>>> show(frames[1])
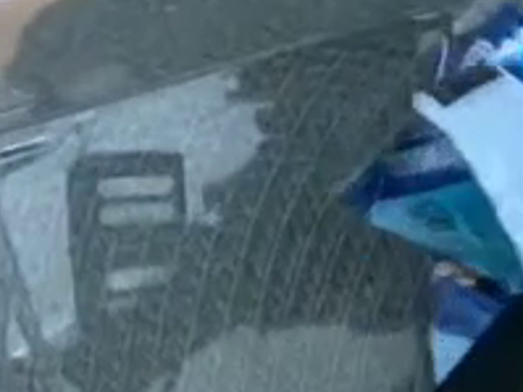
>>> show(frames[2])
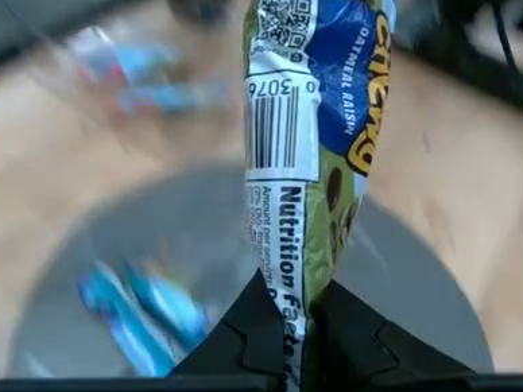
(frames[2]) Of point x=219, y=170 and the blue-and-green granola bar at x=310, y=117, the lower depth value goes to the blue-and-green granola bar at x=310, y=117.
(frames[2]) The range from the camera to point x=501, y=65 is 0.596 meters.
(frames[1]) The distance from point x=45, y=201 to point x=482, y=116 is 0.093 meters.
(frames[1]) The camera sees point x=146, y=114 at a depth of 0.161 meters.
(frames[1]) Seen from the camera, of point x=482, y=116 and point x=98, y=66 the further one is point x=98, y=66.
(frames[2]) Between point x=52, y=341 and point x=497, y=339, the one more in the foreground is point x=52, y=341.
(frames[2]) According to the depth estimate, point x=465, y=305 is 0.389 meters from the camera.
